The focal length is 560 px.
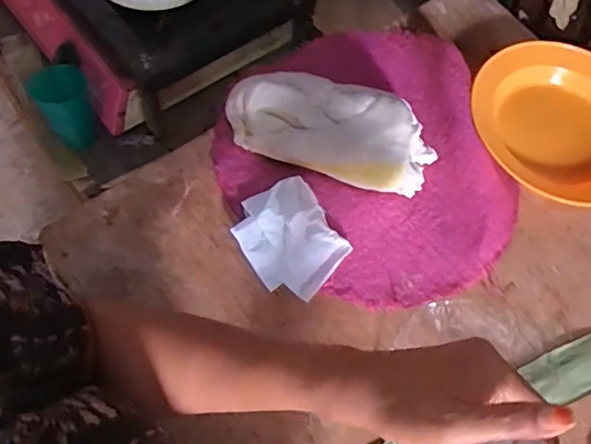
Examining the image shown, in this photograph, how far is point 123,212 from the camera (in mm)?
593

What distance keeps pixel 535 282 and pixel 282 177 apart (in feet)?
0.943

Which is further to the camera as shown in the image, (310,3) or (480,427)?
(310,3)

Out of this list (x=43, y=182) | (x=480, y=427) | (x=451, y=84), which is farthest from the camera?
(x=43, y=182)

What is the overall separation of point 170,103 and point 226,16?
0.529ft

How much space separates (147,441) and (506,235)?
43.5 centimetres

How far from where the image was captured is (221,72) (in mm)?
912

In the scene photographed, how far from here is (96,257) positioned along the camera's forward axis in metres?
0.567

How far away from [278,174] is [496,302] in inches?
10.24

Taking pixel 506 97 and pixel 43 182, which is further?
pixel 43 182

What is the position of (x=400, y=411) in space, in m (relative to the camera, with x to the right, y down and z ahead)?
(0.059, 0.107, 0.319)

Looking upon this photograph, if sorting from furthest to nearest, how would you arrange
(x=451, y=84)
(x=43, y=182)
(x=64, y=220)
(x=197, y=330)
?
(x=43, y=182) → (x=451, y=84) → (x=64, y=220) → (x=197, y=330)

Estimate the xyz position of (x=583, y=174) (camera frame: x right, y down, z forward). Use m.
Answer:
(0.334, -0.055, 0.654)

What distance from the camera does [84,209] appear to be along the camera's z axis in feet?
1.918

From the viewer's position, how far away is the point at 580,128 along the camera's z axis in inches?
26.33

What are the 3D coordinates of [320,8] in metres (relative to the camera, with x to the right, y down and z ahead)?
(0.054, -0.468, 1.229)

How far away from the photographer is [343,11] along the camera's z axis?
1234mm

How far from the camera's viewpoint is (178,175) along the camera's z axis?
61.5 centimetres

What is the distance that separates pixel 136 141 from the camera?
891mm

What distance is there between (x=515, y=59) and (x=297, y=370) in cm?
50.6

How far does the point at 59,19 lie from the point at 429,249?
26.08 inches

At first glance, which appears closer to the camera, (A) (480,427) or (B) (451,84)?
(A) (480,427)

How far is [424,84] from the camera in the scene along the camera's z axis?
683 mm
